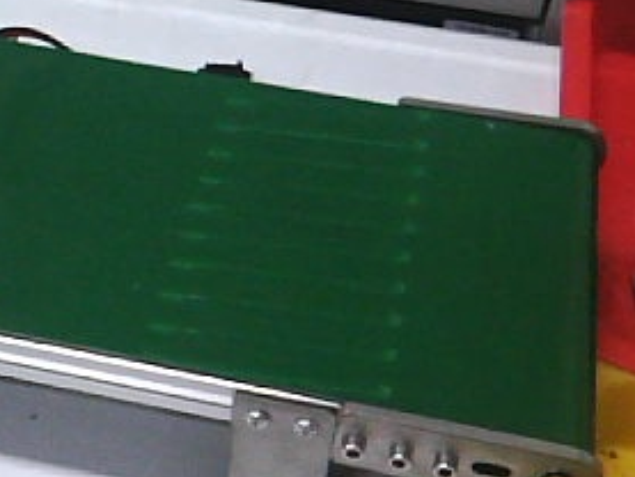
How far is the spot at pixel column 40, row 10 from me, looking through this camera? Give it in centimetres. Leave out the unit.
59.4
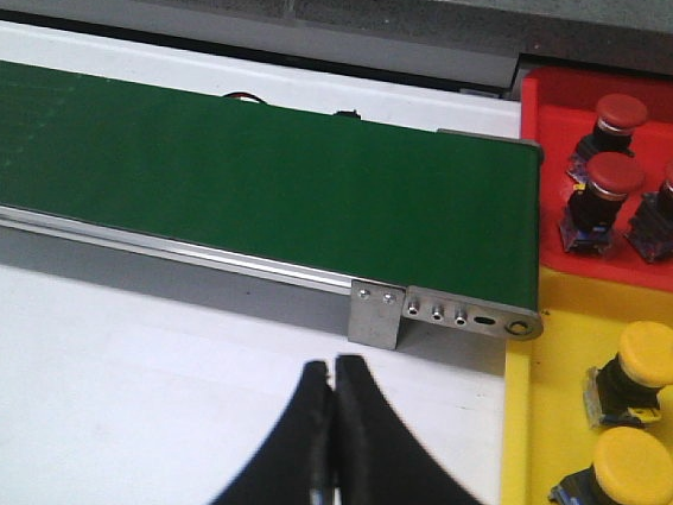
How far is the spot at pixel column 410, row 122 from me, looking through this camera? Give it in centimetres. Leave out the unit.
56.0
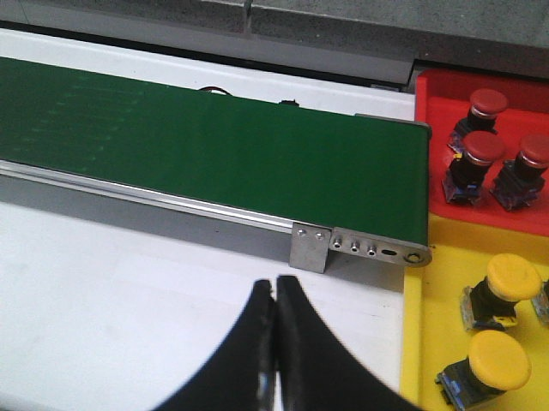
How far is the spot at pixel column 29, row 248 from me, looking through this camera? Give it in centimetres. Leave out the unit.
41.6
